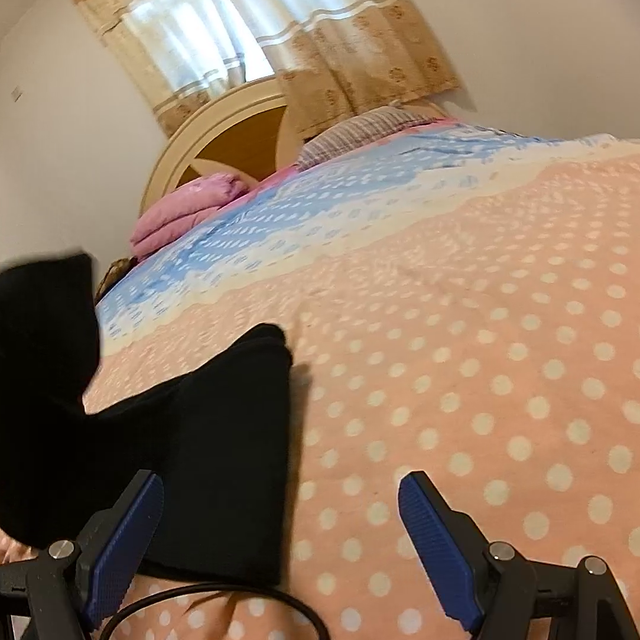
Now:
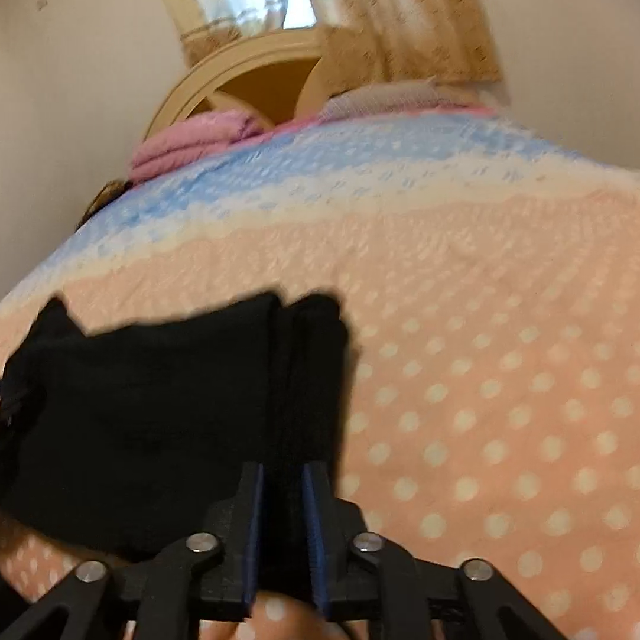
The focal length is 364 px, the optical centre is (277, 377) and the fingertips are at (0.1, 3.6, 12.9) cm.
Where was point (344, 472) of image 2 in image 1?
[302, 482]
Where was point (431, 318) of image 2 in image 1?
[374, 335]
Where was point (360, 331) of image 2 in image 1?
[315, 360]
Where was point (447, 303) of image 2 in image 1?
[389, 318]
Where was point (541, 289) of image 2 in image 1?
[473, 282]
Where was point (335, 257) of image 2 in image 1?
[302, 300]
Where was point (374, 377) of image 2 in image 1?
[326, 396]
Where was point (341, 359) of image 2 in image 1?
[288, 385]
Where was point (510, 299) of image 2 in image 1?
[444, 300]
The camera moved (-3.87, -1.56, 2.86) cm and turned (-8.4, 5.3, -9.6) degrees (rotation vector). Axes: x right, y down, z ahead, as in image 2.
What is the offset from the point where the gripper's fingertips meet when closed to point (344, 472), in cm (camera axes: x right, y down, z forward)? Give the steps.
Same point in image 1: (302, 482)
Lens distortion: small
Without the rotation = (302, 482) rotated by (8.4, -5.3, 9.6) degrees = (255, 426)
Parallax in x = 255 − 344 = -89 px
Pixels from centre = 255 − 277 = -22 px
Depth = (focal length × move right − pixels from centre × move ahead) / parallax = (364 × (-3.87) − (-22) × 2.86) / (-89) = (-1408.68 − (-62.92)) / (-89) = -1345.76 / (-89) = 15.1 cm
Right of the camera ≈ 2.9 cm
Down from the camera ≈ 4.1 cm
Offset = (right, down, depth) − fingertips = (2.9, 4.1, 15.1) − (0.1, 3.6, 12.9) = (2.8, 0.5, 2.2) cm
Between the fingers? no
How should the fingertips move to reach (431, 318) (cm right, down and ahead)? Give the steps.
Same point in image 1: (374, 335)
Lens distortion: too large to triangulate
Depth by eye ≈ 18.5 cm
Right of the camera ≈ 8.4 cm
Down from the camera ≈ -3.2 cm
Offset = (right, down, depth) − fingertips = (8.4, -3.2, 18.5) − (0.1, 3.6, 12.9) = (8.3, -6.8, 5.6) cm
Between the fingers? no
